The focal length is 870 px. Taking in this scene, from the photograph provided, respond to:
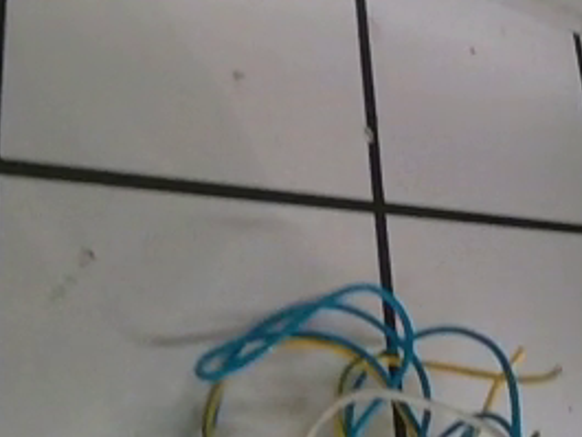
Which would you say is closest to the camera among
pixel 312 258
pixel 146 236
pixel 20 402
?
pixel 20 402

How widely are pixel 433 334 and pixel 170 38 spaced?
0.340ft

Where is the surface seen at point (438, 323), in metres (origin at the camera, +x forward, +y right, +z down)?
(0.238, 0.041, 0.029)

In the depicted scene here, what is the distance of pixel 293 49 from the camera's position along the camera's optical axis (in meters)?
0.236

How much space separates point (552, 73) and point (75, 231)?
17.7cm

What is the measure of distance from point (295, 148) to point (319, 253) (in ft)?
0.093

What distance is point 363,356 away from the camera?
0.706ft

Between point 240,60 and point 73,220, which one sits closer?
point 73,220

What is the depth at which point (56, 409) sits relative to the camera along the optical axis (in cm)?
18.1

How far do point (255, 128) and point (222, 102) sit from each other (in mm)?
11

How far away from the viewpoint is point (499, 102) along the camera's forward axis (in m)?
0.275

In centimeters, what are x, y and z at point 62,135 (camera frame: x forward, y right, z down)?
(19.6, -4.9, -1.8)

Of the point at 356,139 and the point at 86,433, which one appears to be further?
the point at 356,139

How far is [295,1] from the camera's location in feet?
0.790

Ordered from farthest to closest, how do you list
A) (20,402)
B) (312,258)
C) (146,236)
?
(312,258) > (146,236) > (20,402)

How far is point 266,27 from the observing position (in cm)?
23.3

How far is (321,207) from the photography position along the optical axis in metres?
0.227

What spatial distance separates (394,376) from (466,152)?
0.078 meters

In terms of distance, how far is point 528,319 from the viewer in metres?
0.256

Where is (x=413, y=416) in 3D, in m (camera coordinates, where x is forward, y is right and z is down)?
(0.221, 0.031, 0.050)

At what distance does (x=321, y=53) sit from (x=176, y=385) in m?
0.099

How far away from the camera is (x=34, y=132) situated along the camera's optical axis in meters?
0.193

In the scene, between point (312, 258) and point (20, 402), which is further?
point (312, 258)
